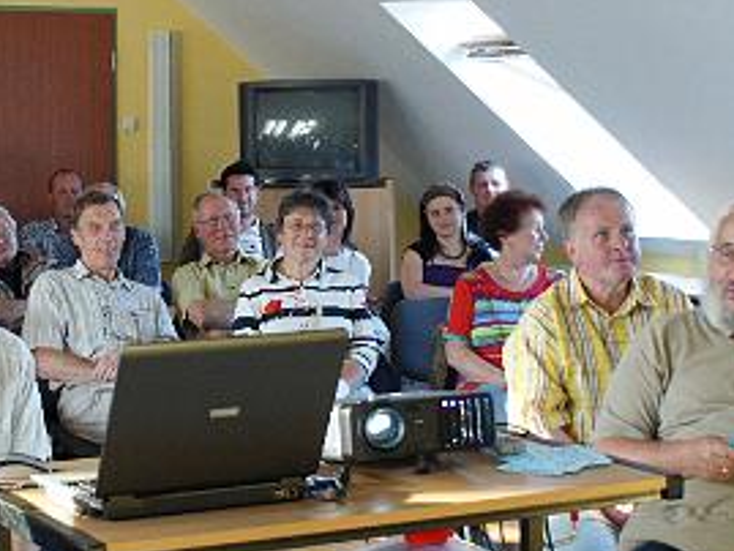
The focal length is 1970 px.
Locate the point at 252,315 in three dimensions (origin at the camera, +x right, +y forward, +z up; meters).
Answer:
(-0.35, 6.05, -0.12)

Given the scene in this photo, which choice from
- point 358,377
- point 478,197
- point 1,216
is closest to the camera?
point 358,377

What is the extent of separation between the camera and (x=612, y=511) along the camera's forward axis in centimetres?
441

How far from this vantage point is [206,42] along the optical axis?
11109 millimetres

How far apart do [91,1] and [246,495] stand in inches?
313

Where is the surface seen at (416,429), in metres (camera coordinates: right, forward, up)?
(0.09, 3.51, -0.27)

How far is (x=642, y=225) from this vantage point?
999 centimetres

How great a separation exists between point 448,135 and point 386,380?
3765 millimetres

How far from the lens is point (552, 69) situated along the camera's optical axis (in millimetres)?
8820

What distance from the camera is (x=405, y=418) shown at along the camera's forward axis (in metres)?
3.50

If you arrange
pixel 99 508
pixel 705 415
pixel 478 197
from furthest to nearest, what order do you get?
pixel 478 197, pixel 705 415, pixel 99 508

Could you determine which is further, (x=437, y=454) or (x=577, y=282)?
(x=577, y=282)

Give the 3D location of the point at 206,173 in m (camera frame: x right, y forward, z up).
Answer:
(-0.92, 11.18, 0.58)

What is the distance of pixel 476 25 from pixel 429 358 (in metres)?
3.23

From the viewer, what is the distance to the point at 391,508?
10.5 feet

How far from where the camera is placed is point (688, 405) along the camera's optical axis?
13.5ft

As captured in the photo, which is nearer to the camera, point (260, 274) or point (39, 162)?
point (260, 274)

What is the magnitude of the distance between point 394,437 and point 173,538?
2.10 ft

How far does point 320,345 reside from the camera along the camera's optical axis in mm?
3169

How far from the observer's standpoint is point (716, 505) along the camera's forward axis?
4030 millimetres

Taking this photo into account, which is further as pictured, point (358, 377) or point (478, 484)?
point (358, 377)

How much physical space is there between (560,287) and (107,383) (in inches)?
60.4

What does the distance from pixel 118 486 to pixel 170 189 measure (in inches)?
315
